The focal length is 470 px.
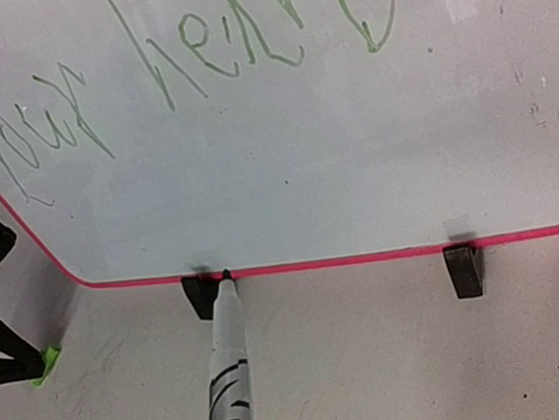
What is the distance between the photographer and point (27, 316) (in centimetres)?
40.7

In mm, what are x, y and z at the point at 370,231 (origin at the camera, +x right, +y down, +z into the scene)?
(45, 11, 227)

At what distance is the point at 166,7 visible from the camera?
16.5 cm

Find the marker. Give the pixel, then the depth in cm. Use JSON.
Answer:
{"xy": [227, 358], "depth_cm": 10.8}

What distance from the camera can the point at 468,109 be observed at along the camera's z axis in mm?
167

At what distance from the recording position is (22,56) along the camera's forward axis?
7.74 inches

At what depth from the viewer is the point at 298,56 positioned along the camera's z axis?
0.17 m

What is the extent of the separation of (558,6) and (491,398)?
16.8 cm

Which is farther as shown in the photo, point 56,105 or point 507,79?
point 56,105

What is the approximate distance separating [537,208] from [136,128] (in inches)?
7.49

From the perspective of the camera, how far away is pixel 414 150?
0.19 metres

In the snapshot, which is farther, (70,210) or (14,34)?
(70,210)

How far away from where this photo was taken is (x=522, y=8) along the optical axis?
0.13 m

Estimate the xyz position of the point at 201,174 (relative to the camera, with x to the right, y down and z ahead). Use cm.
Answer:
(-3.8, -1.7, 22.6)

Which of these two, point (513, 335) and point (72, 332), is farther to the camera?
point (72, 332)

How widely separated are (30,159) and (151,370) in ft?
0.53

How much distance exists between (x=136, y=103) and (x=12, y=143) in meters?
0.10

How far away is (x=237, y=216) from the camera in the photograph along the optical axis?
0.24 meters
